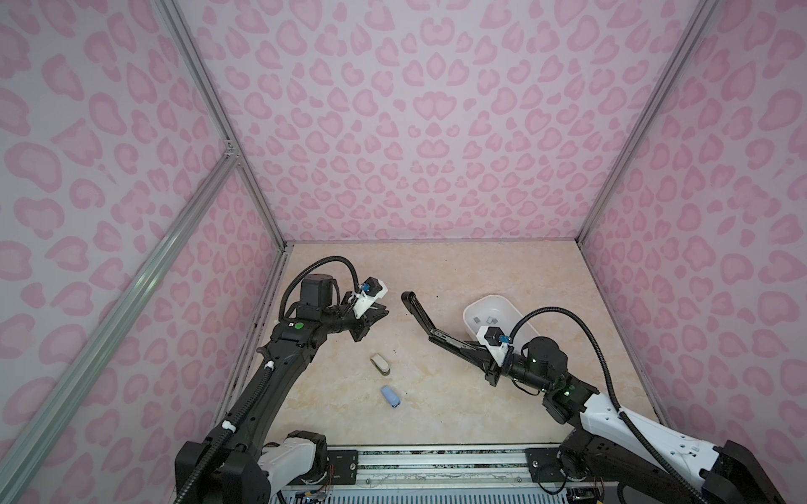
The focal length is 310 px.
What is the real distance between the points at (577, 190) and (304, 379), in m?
1.077
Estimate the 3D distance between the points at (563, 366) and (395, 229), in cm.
80.1
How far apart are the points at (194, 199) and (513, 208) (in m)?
0.985
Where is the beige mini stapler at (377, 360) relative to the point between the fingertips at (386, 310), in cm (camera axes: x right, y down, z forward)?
-3.7, 15.8, 12.0
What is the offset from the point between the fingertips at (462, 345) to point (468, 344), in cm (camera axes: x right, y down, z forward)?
1.4, -0.6, -1.0
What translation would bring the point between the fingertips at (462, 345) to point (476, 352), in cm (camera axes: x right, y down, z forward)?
2.6, 0.4, -4.7
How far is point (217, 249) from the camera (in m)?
0.904
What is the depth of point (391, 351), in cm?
94.5
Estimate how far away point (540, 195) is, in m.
1.113
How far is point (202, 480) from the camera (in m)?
0.424
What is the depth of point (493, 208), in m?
1.155
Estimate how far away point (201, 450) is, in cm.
39.4
